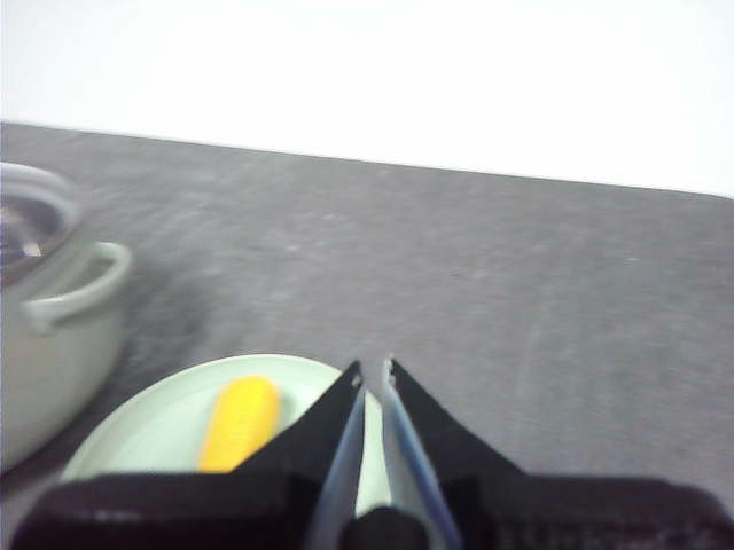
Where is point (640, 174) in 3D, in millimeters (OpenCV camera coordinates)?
(369, -138, 725)

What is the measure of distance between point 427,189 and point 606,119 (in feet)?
0.83

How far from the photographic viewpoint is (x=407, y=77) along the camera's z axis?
72.5 centimetres

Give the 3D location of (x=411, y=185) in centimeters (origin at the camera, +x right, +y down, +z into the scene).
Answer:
(5.0, -12.6, 73.3)

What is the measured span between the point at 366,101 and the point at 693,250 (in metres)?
0.47

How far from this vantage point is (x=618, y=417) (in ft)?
1.27

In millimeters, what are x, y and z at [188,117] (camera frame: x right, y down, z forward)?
(-302, -252, 836)

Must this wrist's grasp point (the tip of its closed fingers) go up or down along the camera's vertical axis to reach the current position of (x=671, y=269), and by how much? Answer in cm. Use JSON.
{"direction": "up", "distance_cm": 3.0}

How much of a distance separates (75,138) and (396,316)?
69.0 centimetres

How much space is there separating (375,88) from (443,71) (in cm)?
9.9

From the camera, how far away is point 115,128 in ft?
2.88

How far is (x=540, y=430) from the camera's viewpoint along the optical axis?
377 mm

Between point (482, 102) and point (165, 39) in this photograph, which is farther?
point (165, 39)

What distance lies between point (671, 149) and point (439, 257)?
37.8 cm

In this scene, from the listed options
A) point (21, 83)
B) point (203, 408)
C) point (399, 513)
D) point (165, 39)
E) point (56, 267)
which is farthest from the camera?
point (21, 83)

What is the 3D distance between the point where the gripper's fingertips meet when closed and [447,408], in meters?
0.28

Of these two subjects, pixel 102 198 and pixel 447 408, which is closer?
pixel 447 408

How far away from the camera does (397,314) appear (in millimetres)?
489

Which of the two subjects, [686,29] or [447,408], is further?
[686,29]

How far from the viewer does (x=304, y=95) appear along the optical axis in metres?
0.77

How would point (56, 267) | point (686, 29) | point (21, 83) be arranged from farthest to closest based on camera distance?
point (21, 83) → point (686, 29) → point (56, 267)

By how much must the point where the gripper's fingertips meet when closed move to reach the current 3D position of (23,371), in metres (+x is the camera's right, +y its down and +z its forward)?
(-0.206, 0.032, 0.170)

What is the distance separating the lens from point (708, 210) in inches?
26.81

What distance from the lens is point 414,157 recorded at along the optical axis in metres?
0.79

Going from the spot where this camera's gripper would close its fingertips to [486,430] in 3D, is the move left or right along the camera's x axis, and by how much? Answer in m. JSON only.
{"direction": "right", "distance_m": 0.080}

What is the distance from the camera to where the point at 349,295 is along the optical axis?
513mm

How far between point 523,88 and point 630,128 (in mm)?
152
